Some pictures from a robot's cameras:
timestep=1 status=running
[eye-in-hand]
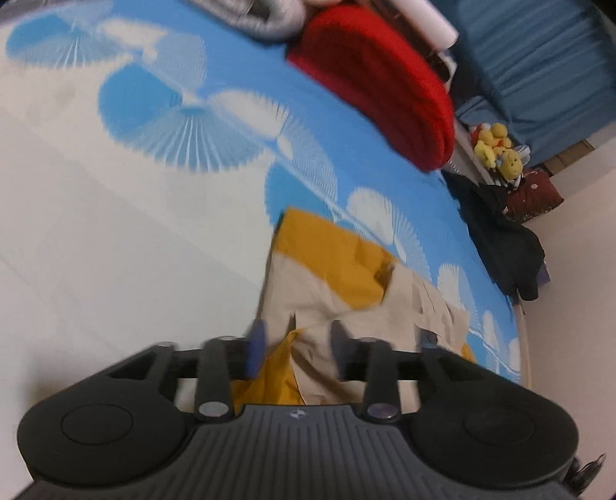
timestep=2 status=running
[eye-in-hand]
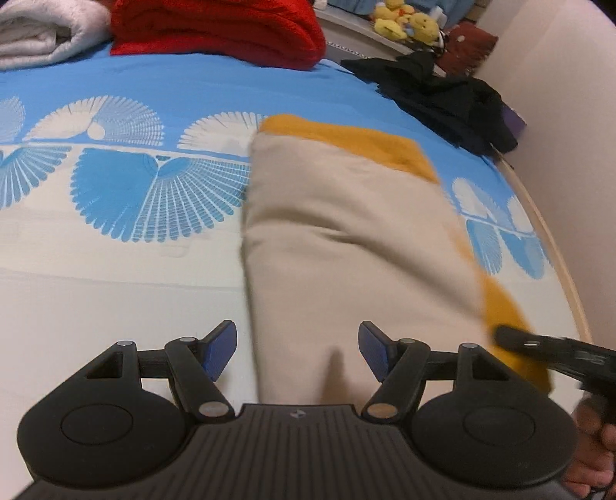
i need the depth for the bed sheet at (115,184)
around 318 millimeters
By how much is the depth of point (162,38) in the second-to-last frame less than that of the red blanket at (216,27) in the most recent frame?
134 millimeters
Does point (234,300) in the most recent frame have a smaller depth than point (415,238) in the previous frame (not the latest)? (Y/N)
Y
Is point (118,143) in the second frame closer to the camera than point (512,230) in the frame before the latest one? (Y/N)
Y
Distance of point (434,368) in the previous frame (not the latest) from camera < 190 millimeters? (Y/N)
Y
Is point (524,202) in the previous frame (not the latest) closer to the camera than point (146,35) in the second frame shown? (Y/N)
N
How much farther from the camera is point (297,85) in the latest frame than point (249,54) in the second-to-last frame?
92 millimeters
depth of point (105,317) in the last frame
around 235 millimeters
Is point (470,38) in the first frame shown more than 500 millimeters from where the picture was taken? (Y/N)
Y
